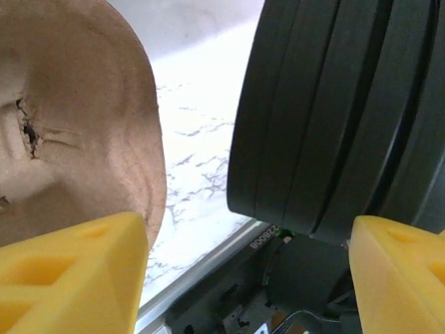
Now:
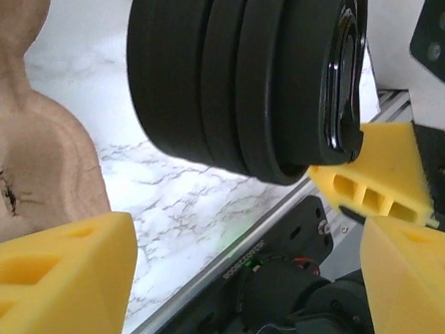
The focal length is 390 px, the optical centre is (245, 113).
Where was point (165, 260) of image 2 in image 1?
[192, 223]
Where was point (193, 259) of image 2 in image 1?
[221, 224]
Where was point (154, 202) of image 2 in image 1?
[187, 157]
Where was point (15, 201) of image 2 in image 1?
[36, 140]
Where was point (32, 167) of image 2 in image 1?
[65, 96]
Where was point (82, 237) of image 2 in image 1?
on the gripper
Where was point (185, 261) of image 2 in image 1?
[213, 226]
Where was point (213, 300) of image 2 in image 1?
[238, 271]
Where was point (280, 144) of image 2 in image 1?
moved
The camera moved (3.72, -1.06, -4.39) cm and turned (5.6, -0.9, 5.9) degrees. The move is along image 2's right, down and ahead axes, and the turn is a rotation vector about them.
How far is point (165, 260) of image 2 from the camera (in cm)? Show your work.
Same point in image 1: (192, 223)
Lens distortion: small
Without the rotation = (192, 223) rotated by (-5.6, 0.9, -5.9) degrees = (210, 270)
Shift in x = 210 − 165 = 45 px
Pixels from centre = 210 − 245 = -35 px
Depth = (focal length × move right − pixels from centre × move ahead) ÷ shift = (390 × 3.72 − (-35) × (-4.39)) ÷ 45 = (1450.8 − 153.65) ÷ 45 = 1297.15 ÷ 45 = 28.8 cm
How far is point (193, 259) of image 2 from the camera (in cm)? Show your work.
Same point in image 1: (221, 224)
Lens distortion: small
Without the rotation = (221, 224) rotated by (-5.6, 0.9, -5.9) degrees = (240, 268)
Shift in x = 240 − 193 = 47 px
Pixels from centre = 240 − 245 = -5 px
Depth = (focal length × move right − pixels from centre × move ahead) ÷ shift = (390 × 3.72 − (-5) × (-4.39)) ÷ 47 = (1450.8 − 21.95) ÷ 47 = 1428.85 ÷ 47 = 30.4 cm
